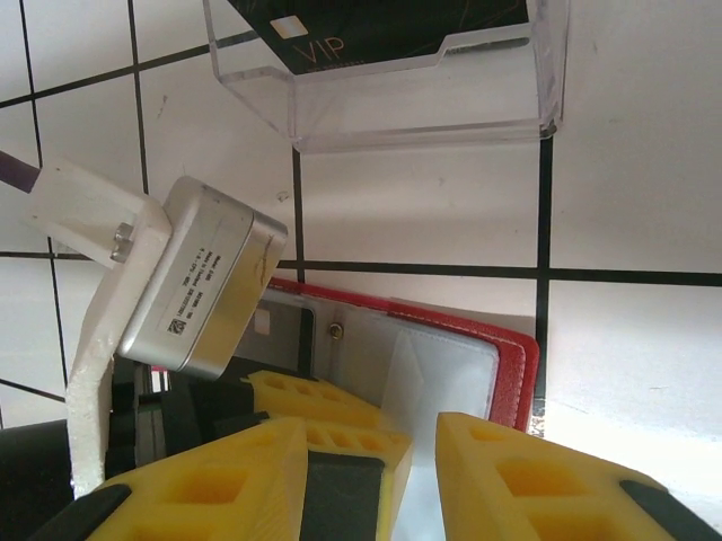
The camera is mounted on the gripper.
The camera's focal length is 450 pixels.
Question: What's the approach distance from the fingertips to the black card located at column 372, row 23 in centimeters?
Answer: 9.6

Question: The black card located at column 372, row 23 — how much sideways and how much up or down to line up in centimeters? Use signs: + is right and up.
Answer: [0.2, 8.1]

